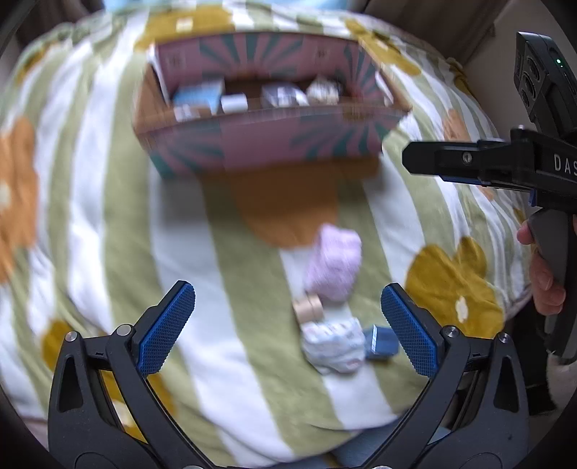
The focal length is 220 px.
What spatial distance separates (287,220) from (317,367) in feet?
0.547

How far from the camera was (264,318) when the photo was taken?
0.210 meters

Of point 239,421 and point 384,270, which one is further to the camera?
point 384,270

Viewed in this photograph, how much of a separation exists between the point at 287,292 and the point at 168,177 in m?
0.187

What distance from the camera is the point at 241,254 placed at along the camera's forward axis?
0.223 m

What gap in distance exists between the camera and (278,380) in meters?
0.197

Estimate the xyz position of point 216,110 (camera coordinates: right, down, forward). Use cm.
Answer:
(-5.9, -10.8, 16.6)

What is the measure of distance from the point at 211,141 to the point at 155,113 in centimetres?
8.8

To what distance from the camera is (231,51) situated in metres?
0.224

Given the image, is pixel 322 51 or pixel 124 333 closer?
pixel 124 333

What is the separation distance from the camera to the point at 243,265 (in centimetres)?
22.1

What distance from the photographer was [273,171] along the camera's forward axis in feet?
0.844

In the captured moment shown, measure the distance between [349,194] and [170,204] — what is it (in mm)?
216

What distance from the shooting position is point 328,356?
0.652ft

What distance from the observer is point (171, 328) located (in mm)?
82

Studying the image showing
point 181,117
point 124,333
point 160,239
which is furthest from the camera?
point 160,239

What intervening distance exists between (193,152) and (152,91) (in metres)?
0.107

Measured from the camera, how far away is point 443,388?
4.0cm

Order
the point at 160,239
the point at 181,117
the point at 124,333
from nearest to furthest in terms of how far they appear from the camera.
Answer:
the point at 124,333
the point at 181,117
the point at 160,239

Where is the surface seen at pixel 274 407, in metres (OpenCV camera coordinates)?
(-0.011, 0.187, 0.184)

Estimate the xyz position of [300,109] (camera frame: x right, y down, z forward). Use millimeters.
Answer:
(15, -118, 186)

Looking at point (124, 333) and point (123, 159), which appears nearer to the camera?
point (124, 333)
